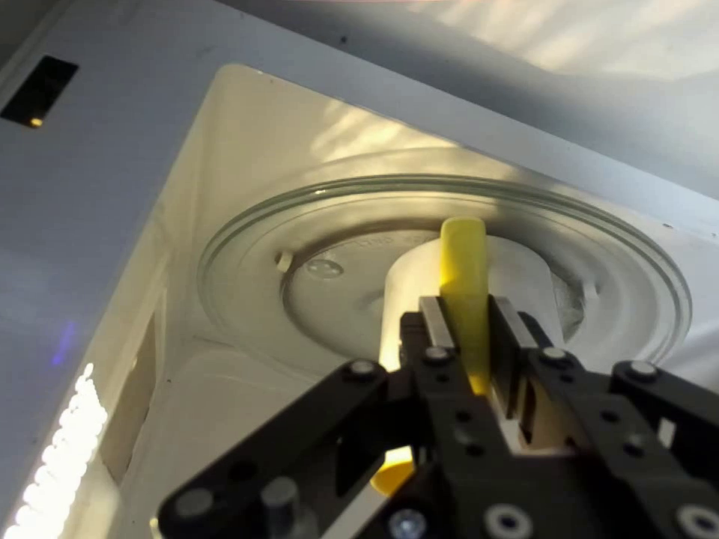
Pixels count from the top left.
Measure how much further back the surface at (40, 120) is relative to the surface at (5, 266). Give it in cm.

Depth difference is 2.0 cm.

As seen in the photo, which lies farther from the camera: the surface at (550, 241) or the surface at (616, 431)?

The farther one is the surface at (550, 241).

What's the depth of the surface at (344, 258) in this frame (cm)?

The surface at (344, 258) sits about 26.1 cm away.

